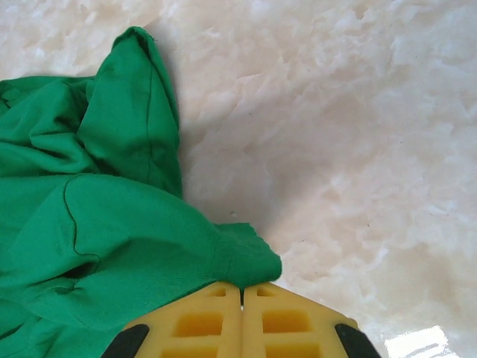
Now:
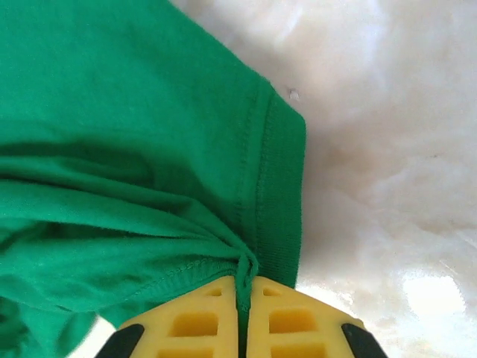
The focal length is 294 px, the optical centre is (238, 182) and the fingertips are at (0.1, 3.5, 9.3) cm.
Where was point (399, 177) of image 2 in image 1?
[289, 252]
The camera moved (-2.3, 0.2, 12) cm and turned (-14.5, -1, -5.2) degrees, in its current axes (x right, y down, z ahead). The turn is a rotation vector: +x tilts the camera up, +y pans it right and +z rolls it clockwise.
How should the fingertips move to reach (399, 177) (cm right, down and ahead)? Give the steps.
In image 1: (289, 252)
Lens distortion: small
Corrected for the turn = (289, 252) rotated by (14.5, 1, 5.2) degrees = (290, 181)
Parallax in x = 290 - 399 = -109 px
Pixels from centre = 290 - 238 = 52 px
Depth = (focal length * move right - pixels from centre * move ahead) / parallax = (294 * (-2.3) - 52 * 12) / (-109) = (-676.2 - 624) / (-109) = -1300.2 / (-109) = 11.9 cm
Right of the camera = (x - centre x) * depth / focal length = (399 - 238) * 11.9 / 294 = 6.5 cm
Down from the camera = (y - centre y) * depth / focal length = (177 - 182) * 11.9 / 294 = -0.2 cm
Offset = (right, down, depth) - fingertips = (6.5, -0.2, 11.9) - (0.1, 3.5, 9.3) = (6.4, -3.7, 2.6) cm
Between the fingers? no
